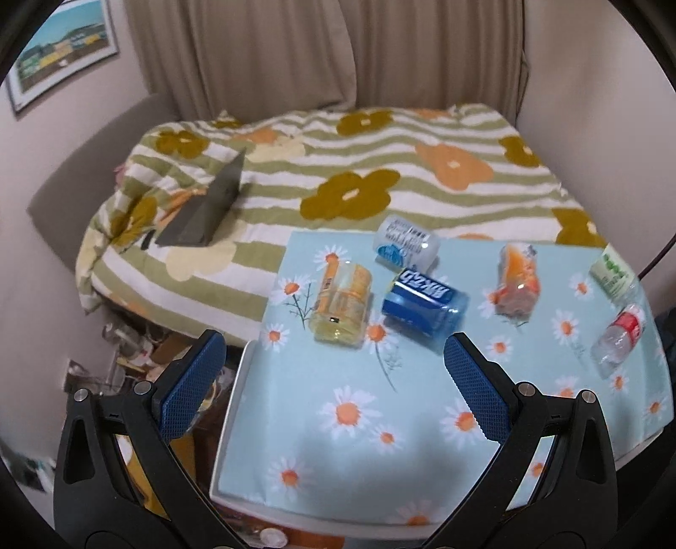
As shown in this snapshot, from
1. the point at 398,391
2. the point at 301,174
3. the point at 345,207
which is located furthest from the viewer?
the point at 301,174

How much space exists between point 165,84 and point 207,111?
0.373m

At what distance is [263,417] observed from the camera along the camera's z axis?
0.244 meters

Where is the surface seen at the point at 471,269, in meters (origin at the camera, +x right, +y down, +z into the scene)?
(0.196, 0.016, 0.344)

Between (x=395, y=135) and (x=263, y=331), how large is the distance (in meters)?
0.876

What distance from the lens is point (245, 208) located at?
2.644 feet

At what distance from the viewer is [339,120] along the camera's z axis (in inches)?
45.13

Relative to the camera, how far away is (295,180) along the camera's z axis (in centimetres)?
86.4

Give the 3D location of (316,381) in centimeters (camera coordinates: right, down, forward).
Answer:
(-2.3, 14.1, 27.3)

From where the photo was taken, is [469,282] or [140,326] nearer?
[469,282]

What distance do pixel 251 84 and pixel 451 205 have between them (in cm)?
130.1

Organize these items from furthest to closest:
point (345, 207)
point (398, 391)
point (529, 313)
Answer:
1. point (345, 207)
2. point (529, 313)
3. point (398, 391)

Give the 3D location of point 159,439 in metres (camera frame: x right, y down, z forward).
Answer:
(-0.046, 0.048, 0.044)

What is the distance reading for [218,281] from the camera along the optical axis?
2.130 ft

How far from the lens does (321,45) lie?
0.981 m

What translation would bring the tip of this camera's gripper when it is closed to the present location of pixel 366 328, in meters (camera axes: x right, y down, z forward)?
(0.038, 0.051, 0.181)

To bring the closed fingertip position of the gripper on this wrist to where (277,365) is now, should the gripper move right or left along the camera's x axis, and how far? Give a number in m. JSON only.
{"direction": "left", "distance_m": 0.071}

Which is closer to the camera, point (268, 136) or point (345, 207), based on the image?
point (345, 207)

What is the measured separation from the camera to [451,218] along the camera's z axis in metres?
0.634

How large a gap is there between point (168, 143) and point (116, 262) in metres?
0.549

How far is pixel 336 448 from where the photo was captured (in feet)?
0.728

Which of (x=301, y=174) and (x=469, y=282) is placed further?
(x=301, y=174)

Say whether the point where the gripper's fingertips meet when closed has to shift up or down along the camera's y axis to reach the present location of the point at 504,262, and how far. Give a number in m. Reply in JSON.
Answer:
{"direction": "up", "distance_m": 0.029}

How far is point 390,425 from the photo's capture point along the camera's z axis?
232mm

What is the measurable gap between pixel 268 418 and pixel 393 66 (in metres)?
1.536

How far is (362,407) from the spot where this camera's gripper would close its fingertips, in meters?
0.177

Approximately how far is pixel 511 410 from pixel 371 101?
1562mm
